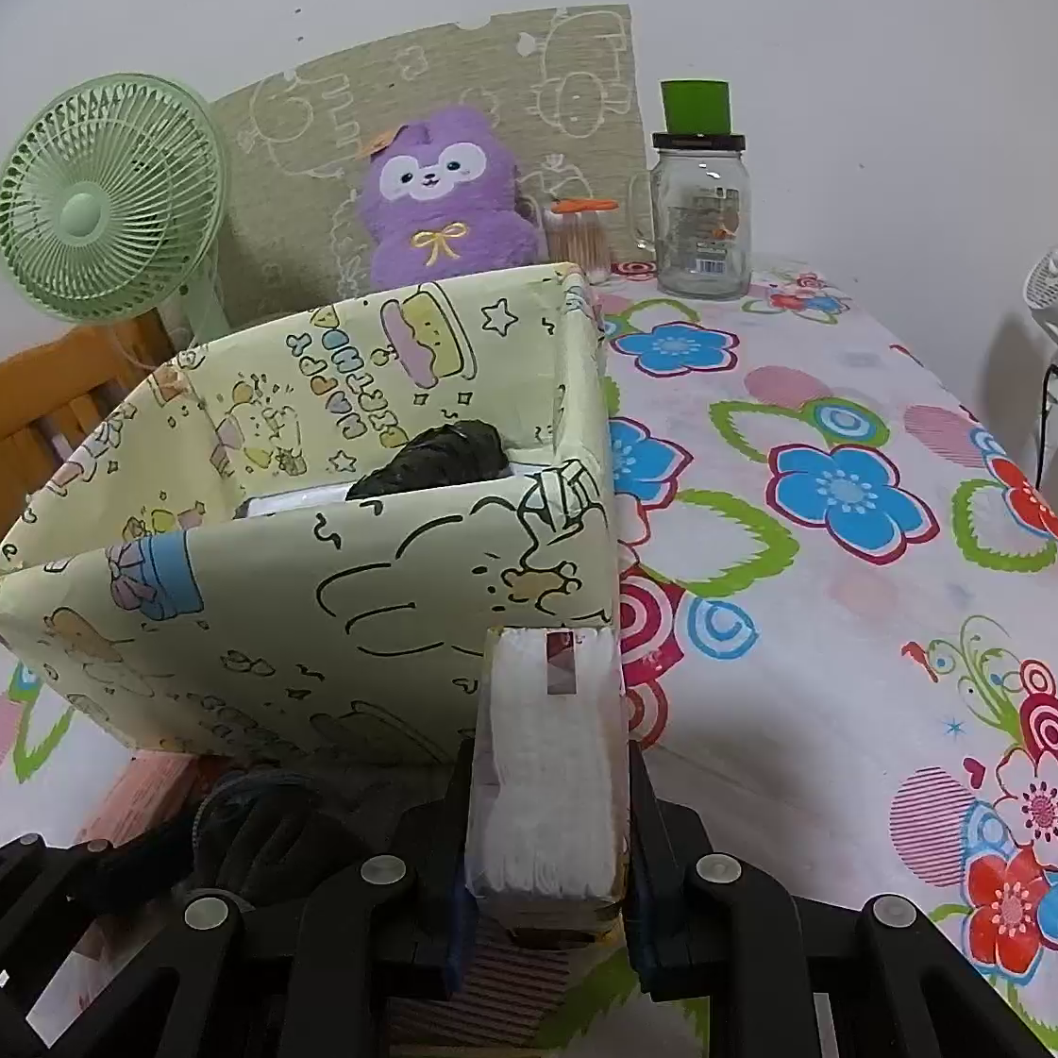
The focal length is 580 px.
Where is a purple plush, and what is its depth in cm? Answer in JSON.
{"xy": [448, 202], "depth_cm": 37.1}
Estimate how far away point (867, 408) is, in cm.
27.8
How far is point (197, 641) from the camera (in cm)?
12.1
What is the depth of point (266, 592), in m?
0.108
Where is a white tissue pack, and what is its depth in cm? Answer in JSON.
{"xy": [552, 778], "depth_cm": 8.8}
